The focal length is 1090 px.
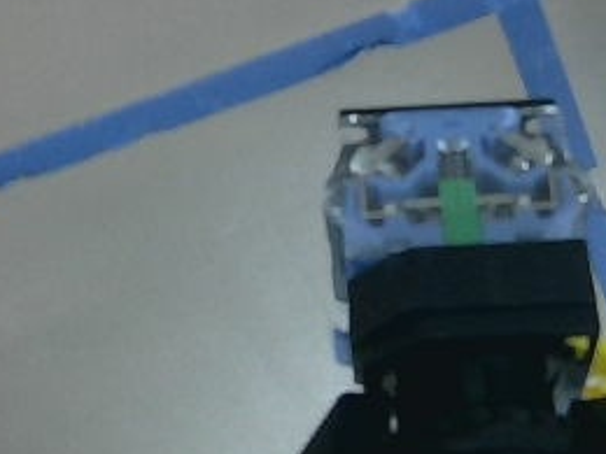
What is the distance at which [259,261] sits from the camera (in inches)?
11.28

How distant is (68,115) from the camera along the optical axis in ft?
0.86

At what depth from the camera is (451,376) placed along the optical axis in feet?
0.45

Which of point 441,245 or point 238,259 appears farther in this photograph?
point 238,259

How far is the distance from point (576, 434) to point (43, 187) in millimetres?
167

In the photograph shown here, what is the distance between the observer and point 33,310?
0.29 metres

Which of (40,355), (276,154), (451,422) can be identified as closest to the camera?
(451,422)

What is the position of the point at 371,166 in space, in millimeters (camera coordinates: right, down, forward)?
(10, -9, 158)

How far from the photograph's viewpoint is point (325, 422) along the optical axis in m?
0.14

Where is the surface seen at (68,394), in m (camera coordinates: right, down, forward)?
(-0.064, 0.046, 0.309)

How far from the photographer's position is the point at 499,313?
13.7cm

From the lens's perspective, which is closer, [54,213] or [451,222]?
[451,222]

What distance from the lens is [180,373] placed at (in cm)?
30.6

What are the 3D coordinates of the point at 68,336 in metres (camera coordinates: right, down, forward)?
(-0.062, 0.029, 0.299)

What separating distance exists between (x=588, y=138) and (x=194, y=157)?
9.8cm

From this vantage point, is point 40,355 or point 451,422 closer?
point 451,422

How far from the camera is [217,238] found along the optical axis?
28.2cm

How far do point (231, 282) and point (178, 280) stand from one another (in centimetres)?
1.4

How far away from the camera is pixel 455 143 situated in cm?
15.6

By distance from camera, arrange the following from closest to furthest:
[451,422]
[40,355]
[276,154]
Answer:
[451,422] → [276,154] → [40,355]

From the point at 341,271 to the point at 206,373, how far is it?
0.498ft

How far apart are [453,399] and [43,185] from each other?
165mm

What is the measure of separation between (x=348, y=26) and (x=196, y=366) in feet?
0.35
